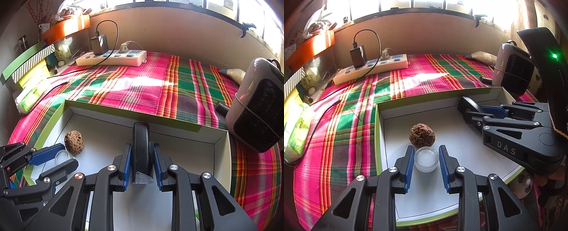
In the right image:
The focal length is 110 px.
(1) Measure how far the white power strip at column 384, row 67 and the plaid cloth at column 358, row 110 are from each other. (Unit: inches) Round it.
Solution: 6in.
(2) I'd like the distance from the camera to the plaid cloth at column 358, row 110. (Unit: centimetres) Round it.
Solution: 18cm.
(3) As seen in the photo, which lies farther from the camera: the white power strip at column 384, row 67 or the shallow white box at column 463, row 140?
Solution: The white power strip.
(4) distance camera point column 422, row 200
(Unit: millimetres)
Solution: 96mm.
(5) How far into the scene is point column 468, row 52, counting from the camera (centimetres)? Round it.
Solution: 45cm.
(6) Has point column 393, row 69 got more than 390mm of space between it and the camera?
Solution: No.
